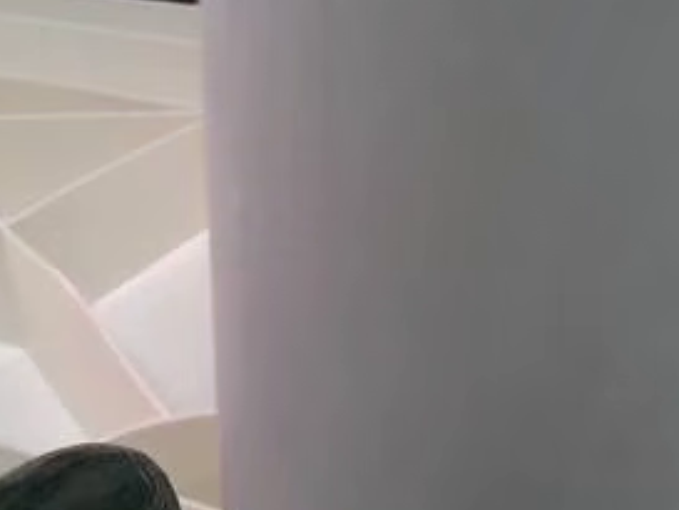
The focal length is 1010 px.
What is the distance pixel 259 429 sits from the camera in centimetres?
6.0

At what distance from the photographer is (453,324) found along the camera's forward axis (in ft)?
0.165

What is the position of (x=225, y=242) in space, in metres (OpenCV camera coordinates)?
(-0.007, -0.001, 0.059)

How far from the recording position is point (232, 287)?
0.059 metres

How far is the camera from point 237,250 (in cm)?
5.8

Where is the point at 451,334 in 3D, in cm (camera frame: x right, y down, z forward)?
(0.6, 0.4, 5.0)

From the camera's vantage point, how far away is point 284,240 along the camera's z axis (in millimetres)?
54

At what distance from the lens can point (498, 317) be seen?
0.163ft

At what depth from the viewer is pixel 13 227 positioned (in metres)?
0.253

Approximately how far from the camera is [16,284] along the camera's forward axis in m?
0.227

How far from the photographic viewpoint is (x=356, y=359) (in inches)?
2.09
